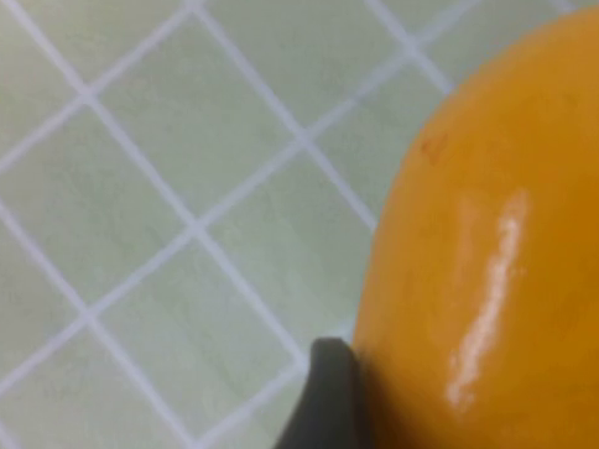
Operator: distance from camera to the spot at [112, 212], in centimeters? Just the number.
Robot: 21.2
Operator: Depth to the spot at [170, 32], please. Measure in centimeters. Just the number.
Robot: 21.3
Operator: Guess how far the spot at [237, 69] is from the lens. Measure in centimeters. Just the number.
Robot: 21.2
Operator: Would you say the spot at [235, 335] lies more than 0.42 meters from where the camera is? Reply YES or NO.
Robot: NO
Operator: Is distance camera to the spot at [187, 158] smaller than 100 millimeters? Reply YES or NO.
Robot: NO
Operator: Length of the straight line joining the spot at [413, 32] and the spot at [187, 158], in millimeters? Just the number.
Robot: 71
